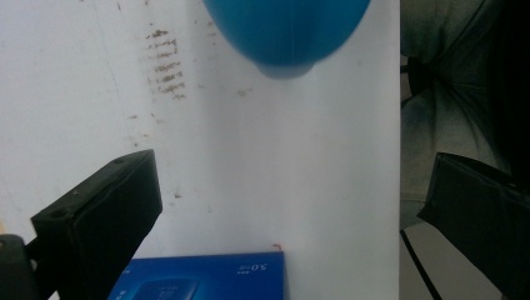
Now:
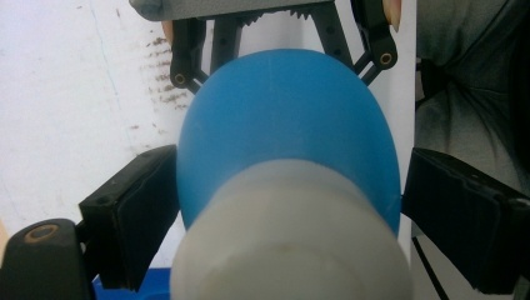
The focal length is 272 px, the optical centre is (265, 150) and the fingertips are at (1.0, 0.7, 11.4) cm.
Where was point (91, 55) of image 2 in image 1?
[92, 47]
